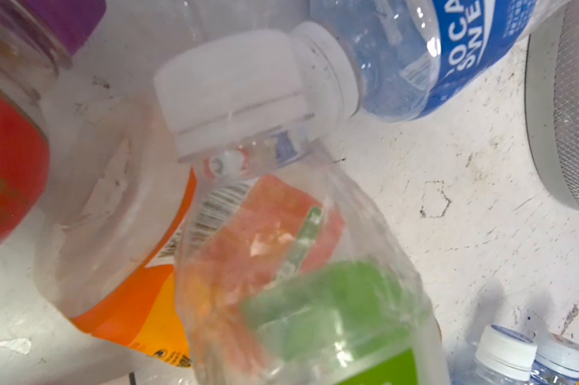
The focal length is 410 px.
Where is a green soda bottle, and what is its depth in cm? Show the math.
Location: (242, 92)
Edge pixels: (192, 357), (423, 290)
Apparent span = √((423 - 192)² + (357 - 290)²) = 241 px
True span ≈ 5.1 cm
Depth = focal length × true span / apparent span = 410 × 5.1 / 241 = 8.7 cm
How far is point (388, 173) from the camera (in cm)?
20.1
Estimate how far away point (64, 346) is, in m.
0.14
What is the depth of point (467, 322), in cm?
26.9
